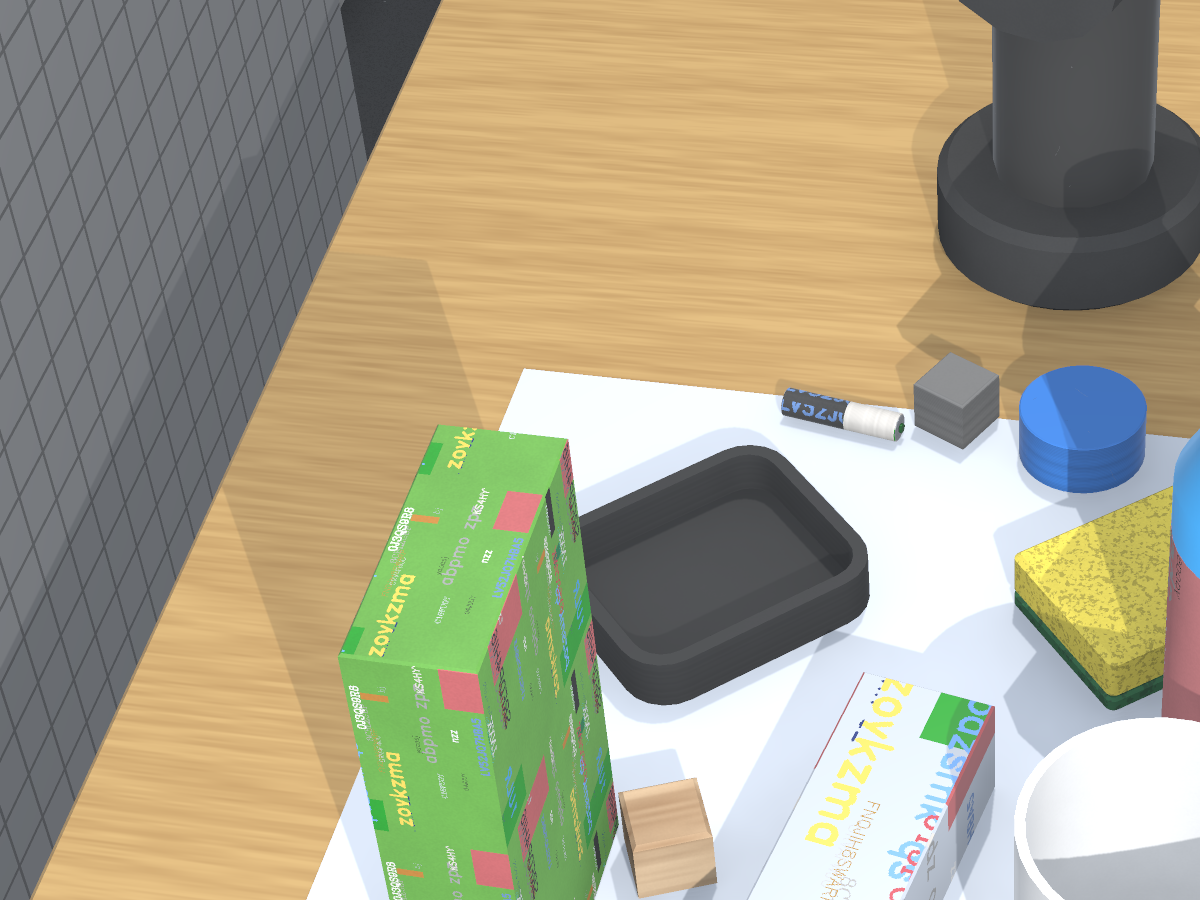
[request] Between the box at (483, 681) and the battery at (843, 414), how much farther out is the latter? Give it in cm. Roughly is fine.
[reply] 29
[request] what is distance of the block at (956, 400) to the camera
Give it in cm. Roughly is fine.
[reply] 109
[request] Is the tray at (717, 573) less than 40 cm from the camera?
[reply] No
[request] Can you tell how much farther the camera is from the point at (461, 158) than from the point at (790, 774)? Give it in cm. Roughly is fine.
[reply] 26
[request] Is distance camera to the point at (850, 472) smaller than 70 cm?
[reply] No
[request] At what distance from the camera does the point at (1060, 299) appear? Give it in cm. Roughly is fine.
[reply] 115
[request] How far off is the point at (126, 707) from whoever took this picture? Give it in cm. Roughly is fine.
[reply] 105
